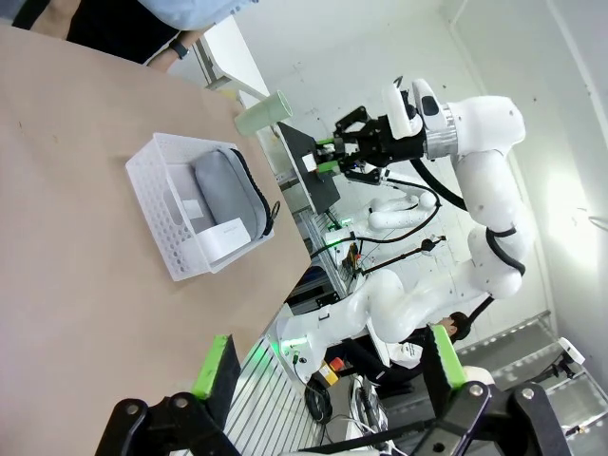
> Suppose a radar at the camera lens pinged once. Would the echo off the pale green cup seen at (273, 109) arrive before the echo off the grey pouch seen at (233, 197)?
no
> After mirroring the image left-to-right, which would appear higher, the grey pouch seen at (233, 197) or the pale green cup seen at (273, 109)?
the pale green cup
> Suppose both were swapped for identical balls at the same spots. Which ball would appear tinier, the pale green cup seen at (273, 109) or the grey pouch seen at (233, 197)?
the pale green cup
